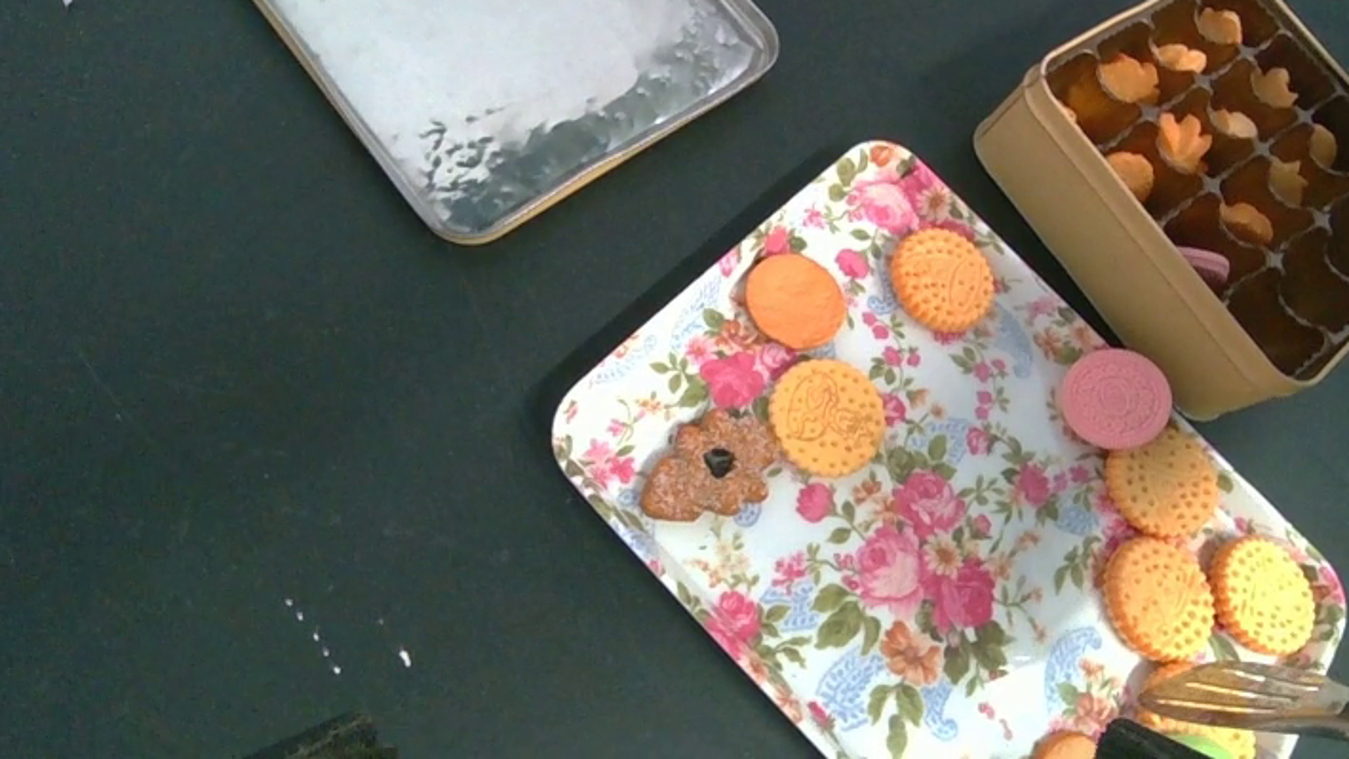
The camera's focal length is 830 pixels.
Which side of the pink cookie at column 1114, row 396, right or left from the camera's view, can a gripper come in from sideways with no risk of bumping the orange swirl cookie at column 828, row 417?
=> right
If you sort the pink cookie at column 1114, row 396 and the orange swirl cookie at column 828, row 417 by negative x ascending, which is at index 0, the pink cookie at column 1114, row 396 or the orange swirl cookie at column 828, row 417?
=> the pink cookie
